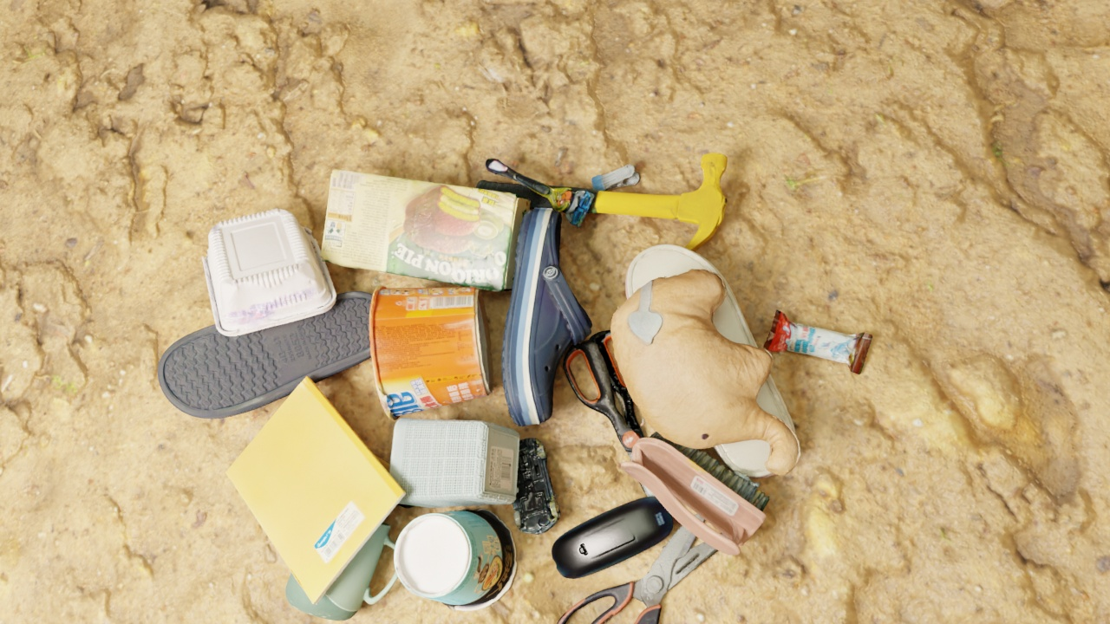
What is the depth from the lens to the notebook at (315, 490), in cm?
84.7
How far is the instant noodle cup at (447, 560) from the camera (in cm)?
81.2
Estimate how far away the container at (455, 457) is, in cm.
84.2
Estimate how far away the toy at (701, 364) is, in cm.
78.4
